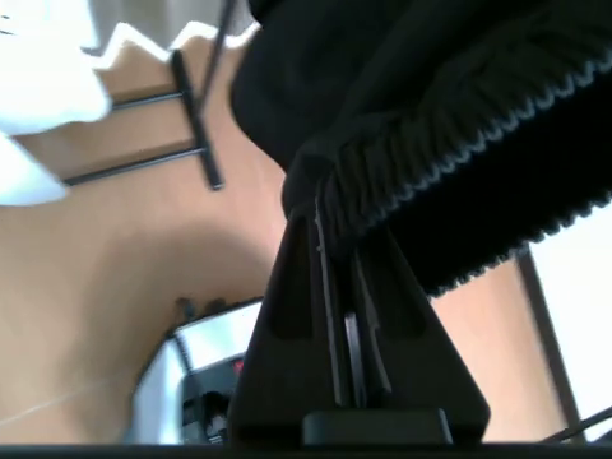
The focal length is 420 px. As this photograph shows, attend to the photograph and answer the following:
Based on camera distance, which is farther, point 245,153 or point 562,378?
point 562,378

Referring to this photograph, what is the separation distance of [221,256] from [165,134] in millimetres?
375

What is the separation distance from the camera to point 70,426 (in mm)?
1037

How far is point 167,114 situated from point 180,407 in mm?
764

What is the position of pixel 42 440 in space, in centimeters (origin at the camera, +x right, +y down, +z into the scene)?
(-65.9, 52.8, 102.4)

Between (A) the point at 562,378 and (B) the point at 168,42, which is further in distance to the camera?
(A) the point at 562,378

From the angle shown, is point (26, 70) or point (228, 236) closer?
point (26, 70)

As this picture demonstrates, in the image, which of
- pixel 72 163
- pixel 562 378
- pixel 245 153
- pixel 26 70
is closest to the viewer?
pixel 26 70

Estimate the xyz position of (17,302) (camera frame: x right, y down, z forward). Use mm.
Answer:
(-715, 182, 1016)

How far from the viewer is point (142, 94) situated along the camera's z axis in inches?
44.92

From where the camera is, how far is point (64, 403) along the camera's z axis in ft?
3.40

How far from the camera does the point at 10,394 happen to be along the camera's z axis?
1000 mm

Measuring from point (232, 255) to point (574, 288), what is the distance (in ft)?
3.63

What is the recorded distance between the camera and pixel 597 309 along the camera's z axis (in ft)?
4.30

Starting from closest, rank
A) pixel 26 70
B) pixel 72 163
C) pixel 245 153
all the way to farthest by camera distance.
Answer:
pixel 26 70, pixel 72 163, pixel 245 153

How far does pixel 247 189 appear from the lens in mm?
1227

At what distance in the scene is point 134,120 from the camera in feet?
3.70

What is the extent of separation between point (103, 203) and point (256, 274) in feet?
1.50

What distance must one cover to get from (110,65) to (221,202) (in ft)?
1.55

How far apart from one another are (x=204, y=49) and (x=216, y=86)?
11.1cm

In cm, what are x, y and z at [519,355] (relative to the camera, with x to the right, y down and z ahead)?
(77.4, 45.6, 150.9)

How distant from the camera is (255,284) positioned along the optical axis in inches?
47.77

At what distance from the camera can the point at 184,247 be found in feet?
3.79
